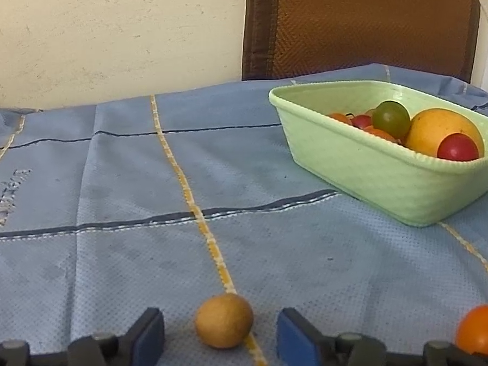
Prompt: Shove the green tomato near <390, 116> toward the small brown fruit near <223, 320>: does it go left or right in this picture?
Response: Left

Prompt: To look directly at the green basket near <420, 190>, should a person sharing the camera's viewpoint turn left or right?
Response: Right

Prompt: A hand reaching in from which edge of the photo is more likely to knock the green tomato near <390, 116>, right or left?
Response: Right

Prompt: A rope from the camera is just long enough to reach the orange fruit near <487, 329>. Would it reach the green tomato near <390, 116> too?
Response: No

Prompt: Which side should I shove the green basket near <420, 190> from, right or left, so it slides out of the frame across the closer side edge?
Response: Left

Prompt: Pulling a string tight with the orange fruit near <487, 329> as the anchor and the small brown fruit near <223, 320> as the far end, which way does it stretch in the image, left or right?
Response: Left

